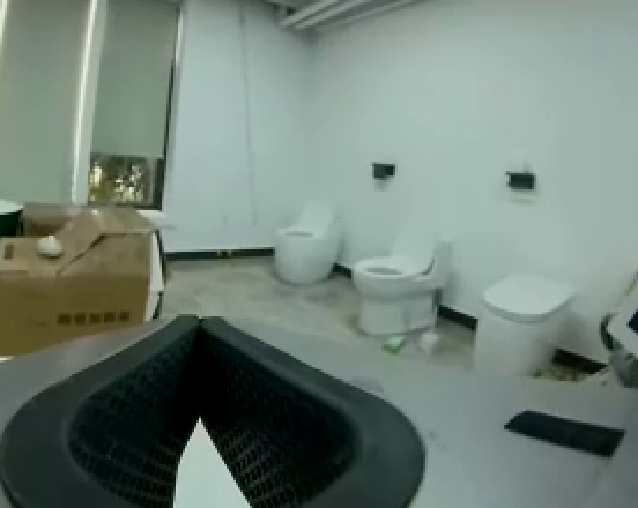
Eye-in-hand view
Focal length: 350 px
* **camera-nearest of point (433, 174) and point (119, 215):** point (119, 215)
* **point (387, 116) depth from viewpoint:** 3.00 m
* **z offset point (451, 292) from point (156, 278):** 1.16 m
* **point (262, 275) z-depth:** 3.19 m
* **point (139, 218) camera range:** 1.73 m
